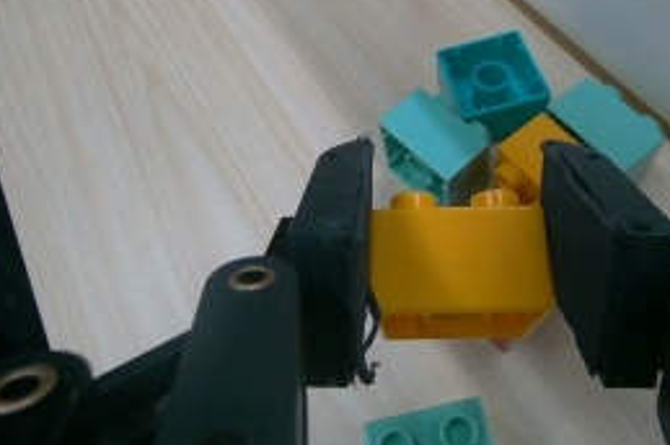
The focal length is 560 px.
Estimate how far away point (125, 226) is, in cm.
20.2
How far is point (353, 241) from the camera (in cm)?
7.4
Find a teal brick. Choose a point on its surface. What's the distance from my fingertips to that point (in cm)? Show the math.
Where the fingertips would meet: pixel (452, 179), depth ~ 11.2 cm
Teal brick: pixel (441, 430), depth ~ 13.9 cm
Forward = object depth - fingertip depth = 13.9 - 11.2 = 2.7 cm
Right of the fingertips ~ 0.0 cm
Down from the fingertips ~ 6.4 cm
Distance = sqrt(forward**2 + right**2 + down**2) = sqrt(2.7**2 + 0.0**2 + 6.4**2) = 6.9 cm
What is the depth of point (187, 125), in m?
0.224
